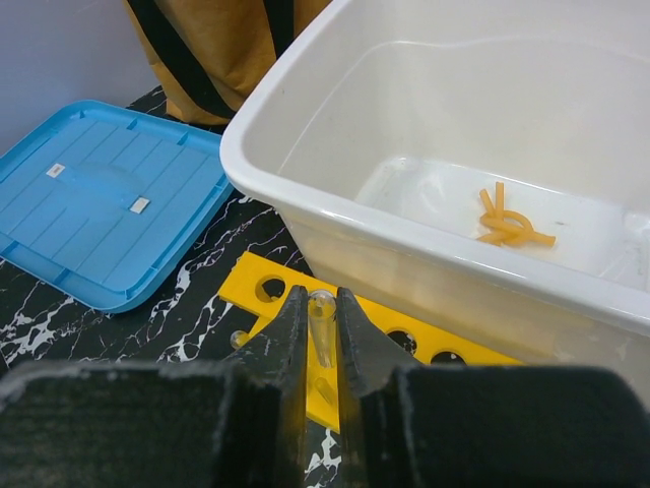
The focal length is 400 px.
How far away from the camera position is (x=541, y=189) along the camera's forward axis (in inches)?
15.07

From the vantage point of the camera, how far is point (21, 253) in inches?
17.62

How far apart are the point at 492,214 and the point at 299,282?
20.4 cm

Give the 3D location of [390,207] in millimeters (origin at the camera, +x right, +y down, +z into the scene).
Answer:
(62, -41, 402)

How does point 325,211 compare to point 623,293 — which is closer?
point 623,293

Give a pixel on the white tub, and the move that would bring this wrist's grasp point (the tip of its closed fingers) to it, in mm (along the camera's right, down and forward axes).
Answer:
(306, 194), offset (-10, -46, 52)

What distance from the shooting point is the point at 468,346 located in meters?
0.23

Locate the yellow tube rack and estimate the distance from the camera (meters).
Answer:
(426, 329), 0.244 meters

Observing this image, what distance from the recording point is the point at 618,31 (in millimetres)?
264

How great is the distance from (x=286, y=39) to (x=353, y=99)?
98 millimetres

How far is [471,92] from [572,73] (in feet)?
0.25

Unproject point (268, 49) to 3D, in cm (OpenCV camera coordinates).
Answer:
(-6.1, -20.0, 39.9)

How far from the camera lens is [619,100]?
0.29 metres

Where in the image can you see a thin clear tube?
[322, 327]

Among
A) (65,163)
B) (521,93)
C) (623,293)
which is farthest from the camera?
(65,163)

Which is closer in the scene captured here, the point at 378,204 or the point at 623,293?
the point at 623,293

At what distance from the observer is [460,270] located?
6.86 inches

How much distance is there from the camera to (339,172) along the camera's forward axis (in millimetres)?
361

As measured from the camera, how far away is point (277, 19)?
1.193 ft

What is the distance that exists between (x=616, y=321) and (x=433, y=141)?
0.28m
